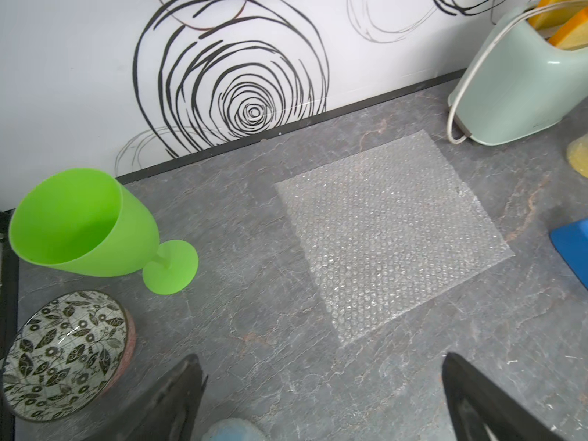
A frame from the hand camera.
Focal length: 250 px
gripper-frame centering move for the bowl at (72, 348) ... 29.6cm to the left, 16.9cm down.
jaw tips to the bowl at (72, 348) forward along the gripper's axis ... 13.7cm.
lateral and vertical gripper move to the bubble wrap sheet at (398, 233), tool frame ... 12.1cm to the right, 10.0cm down.
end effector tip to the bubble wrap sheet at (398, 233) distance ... 31.7cm.
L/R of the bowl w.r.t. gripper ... Left.
